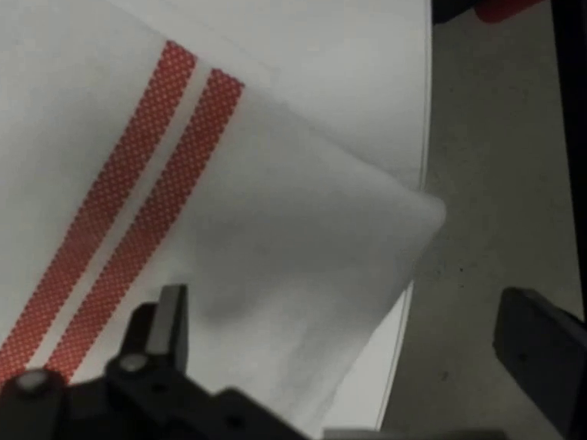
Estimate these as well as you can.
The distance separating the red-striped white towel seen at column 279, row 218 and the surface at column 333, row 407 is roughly 7.0 cm.
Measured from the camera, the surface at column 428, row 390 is 101.9 cm away.
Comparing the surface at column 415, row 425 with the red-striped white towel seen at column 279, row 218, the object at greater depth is the surface at column 415, row 425.
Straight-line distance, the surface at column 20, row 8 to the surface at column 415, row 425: 101.2 cm.
